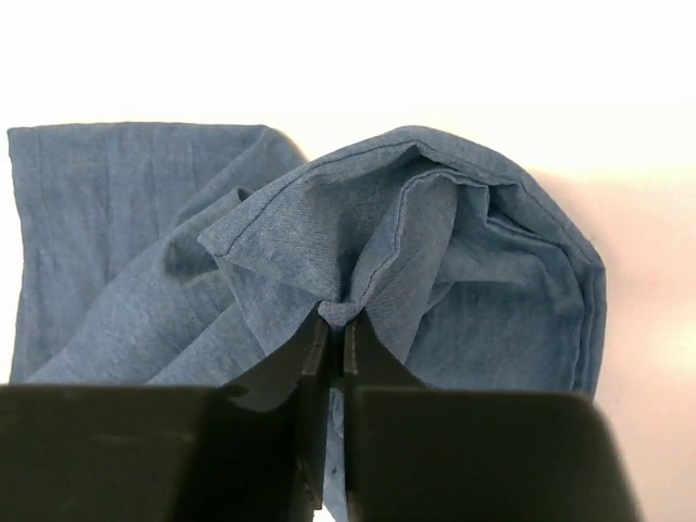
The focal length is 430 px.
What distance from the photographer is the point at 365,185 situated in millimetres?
158

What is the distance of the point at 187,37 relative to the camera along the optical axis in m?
0.239

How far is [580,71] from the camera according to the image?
20.8 centimetres

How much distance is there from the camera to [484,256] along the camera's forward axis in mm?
190

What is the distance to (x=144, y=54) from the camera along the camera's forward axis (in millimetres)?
242

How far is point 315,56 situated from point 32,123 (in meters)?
0.176

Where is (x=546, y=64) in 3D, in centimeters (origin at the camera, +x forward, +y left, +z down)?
(21.0, -9.4, -9.6)

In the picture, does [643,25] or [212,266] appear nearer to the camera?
[212,266]

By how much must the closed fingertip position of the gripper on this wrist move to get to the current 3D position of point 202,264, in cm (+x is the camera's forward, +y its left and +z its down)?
(3.3, 6.0, -1.6)

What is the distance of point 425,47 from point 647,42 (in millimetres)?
106

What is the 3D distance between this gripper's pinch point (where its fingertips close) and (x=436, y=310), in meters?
0.069

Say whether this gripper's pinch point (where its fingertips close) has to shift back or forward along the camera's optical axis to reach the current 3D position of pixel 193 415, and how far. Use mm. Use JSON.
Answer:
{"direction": "back", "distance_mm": 116}

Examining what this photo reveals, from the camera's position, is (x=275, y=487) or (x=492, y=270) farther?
(x=492, y=270)

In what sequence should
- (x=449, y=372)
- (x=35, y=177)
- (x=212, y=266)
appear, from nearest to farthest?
(x=212, y=266)
(x=449, y=372)
(x=35, y=177)

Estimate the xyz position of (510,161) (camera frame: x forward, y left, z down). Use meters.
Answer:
(0.173, -0.062, -0.039)

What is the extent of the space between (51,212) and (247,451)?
257 millimetres

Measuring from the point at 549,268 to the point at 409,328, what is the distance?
77mm

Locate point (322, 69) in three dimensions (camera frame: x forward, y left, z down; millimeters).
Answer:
(227, 19, -101)

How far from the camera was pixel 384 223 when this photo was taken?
0.156 m

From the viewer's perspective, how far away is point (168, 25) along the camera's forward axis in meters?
0.241

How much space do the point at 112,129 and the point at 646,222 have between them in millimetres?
283

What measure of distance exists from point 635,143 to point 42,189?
31.6 centimetres

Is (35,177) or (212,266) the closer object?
(212,266)

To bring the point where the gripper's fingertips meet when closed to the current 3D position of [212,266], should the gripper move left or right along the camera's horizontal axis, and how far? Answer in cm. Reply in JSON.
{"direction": "left", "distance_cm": 5.6}

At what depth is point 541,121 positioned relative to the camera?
21.0cm

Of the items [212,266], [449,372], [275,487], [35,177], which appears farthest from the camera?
[35,177]

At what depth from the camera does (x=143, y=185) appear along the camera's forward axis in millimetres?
235
